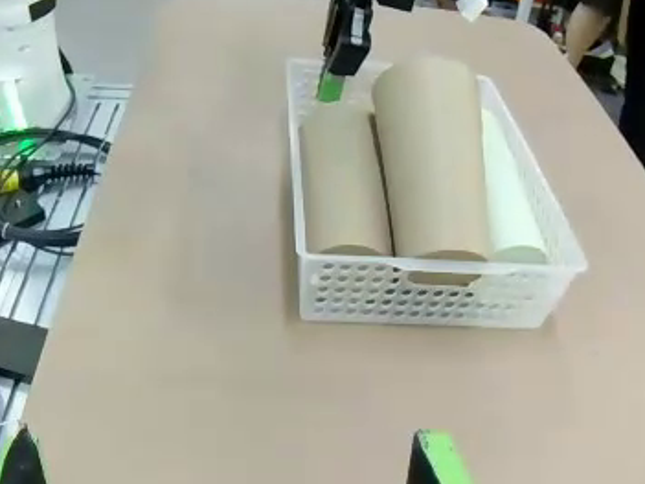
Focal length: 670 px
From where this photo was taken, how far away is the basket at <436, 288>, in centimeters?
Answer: That's 46.3 centimeters.
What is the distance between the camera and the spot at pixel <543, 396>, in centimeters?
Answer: The depth is 46.0 centimeters.
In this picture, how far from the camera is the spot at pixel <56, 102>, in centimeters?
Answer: It's about 84.5 centimeters away.
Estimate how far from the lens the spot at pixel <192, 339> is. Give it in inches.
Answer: Roughly 18.0 inches.
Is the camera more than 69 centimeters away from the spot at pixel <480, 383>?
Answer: no
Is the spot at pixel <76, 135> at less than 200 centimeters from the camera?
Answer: yes
